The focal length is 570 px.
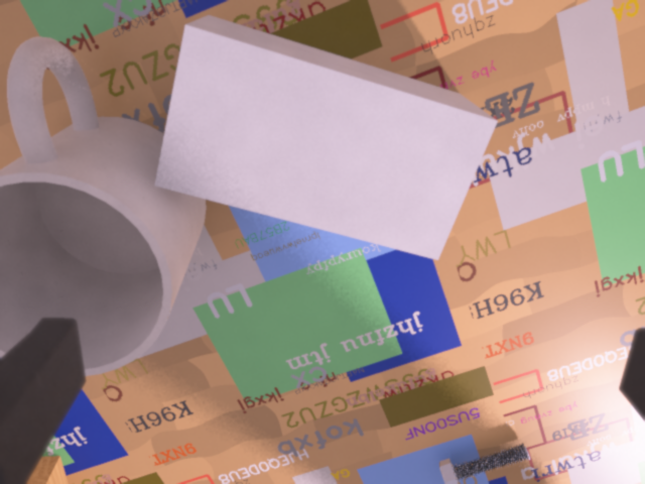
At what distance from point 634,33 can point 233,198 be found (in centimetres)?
18.3

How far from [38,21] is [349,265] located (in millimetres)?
171

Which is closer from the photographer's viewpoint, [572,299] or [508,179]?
[508,179]

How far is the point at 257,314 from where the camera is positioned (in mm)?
293

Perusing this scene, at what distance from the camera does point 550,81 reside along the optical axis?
249 mm

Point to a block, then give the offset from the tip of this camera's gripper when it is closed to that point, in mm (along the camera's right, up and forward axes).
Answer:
(318, 138), offset (-8, 57, 101)

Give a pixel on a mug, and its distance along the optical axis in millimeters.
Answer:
(81, 232), 266 millimeters

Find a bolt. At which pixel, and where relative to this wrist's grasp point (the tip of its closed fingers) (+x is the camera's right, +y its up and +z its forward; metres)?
[482, 464], offset (0.086, -0.108, 0.228)

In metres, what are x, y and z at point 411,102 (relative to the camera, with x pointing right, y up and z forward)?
(0.031, 0.048, 0.198)

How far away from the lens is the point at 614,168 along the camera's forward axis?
267 millimetres

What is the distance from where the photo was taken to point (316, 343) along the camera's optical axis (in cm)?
30.2

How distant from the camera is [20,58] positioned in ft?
0.593

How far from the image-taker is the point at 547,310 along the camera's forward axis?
29.9 cm

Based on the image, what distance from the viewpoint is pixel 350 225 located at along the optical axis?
0.217 meters

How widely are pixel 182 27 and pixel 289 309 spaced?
141 millimetres

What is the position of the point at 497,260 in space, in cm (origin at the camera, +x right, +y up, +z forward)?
(8.7, -0.9, 28.5)

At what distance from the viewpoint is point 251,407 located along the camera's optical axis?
0.319m

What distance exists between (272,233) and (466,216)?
0.306 ft

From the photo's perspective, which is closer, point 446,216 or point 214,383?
point 446,216

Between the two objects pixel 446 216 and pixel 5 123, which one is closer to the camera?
pixel 446 216
